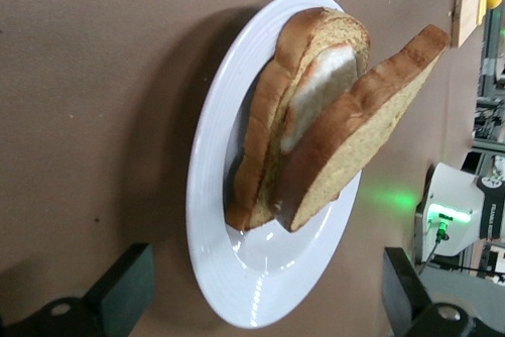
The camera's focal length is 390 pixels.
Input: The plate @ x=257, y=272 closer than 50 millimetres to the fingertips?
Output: no
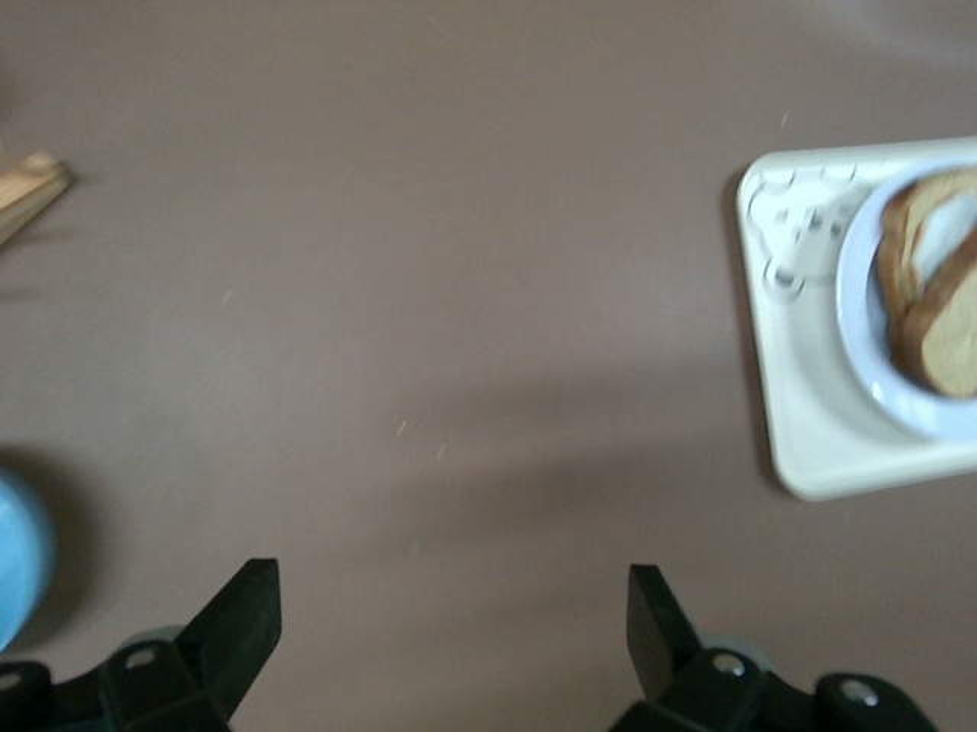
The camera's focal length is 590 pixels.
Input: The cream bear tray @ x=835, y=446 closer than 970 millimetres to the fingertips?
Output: yes
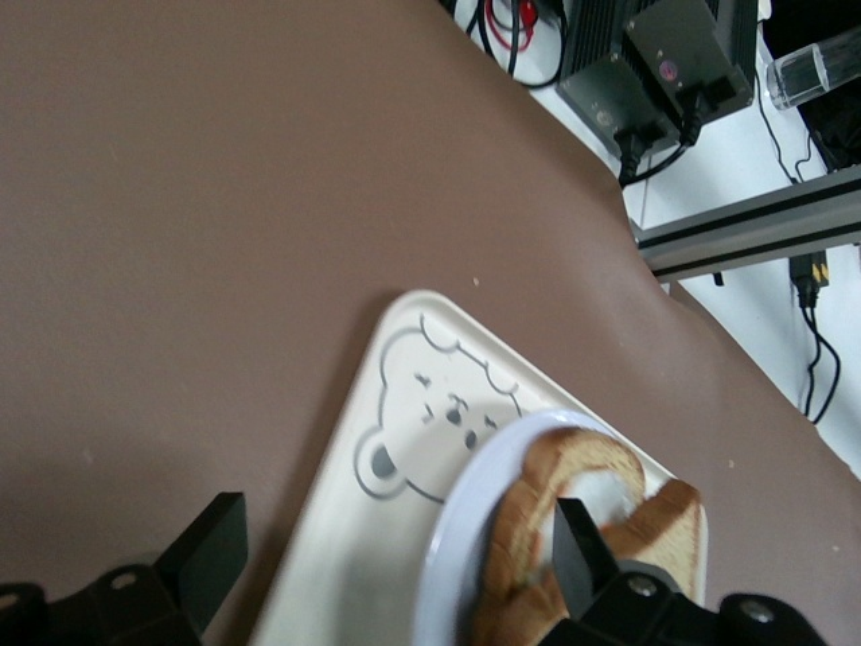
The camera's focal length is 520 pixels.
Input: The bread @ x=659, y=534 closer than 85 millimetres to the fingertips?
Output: no
